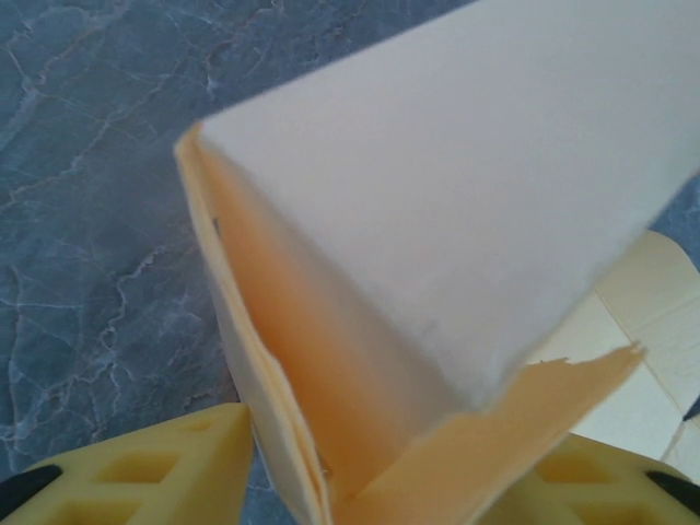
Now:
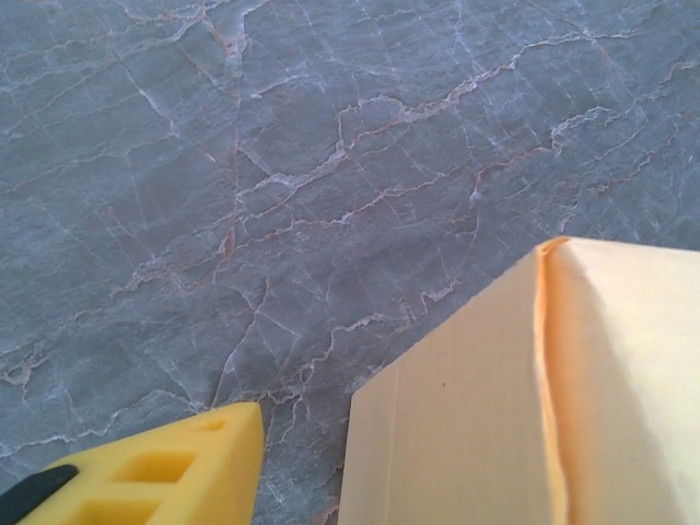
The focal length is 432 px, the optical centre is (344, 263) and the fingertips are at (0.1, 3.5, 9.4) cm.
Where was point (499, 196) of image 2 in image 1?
[237, 76]
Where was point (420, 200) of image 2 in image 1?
[154, 112]
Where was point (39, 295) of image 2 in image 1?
out of view
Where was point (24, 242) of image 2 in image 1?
out of view
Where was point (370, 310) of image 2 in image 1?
[148, 246]
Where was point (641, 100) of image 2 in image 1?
out of view
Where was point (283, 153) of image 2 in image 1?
out of view
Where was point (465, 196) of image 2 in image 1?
[201, 90]
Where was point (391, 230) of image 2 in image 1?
[134, 156]
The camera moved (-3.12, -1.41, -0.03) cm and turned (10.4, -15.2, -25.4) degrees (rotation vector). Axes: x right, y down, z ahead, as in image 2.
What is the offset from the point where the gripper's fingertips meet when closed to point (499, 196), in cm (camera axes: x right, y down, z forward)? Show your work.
In image 1: (237, 76)
Lens distortion: small
With the camera's turn undone = (237, 76) rotated by (-10.4, 15.2, 25.4) degrees = (421, 161)
Disparity in x = 421 - 499 = -78 px
Pixels from centre = 421 - 344 = 77 px
Depth = (focal length × move right - pixels from centre × move ahead) / disparity = (432 × (-3.12) - 77 × (-0.03)) / (-78) = (-1347.84 - (-2.31)) / (-78) = -1345.53 / (-78) = 17.3 cm
Right of the camera = (x - centre x) × depth / focal length = (499 - 344) × 17.3 / 432 = 6.2 cm
Down from the camera = (y - centre y) × depth / focal length = (196 - 263) × 17.3 / 432 = -2.7 cm
From the fingertips = (right, down, depth) - fingertips = (6.2, -2.7, 17.3) - (0.1, 3.5, 9.4) = (6.1, -6.2, 7.9) cm
Would closing now pinch that exact spot? no
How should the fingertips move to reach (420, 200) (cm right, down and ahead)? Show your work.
In image 1: (154, 112)
Lens distortion: small
With the camera's turn undone = (154, 112) rotated by (-10.4, 15.2, 25.4) degrees = (339, 164)
Disparity in x = 339 - 420 = -81 px
Pixels from centre = 339 - 344 = -5 px
Depth = (focal length × move right - pixels from centre × move ahead) / disparity = (432 × (-3.12) - (-5) × (-0.03)) / (-81) = (-1347.84 - 0.15) / (-81) = -1347.99 / (-81) = 16.6 cm
Right of the camera = (x - centre x) × depth / focal length = (420 - 344) × 16.6 / 432 = 2.9 cm
Down from the camera = (y - centre y) × depth / focal length = (200 - 263) × 16.6 / 432 = -2.4 cm
From the fingertips = (right, down, depth) - fingertips = (2.9, -2.4, 16.6) - (0.1, 3.5, 9.4) = (2.8, -5.9, 7.2) cm
Would closing now pinch that exact spot? no
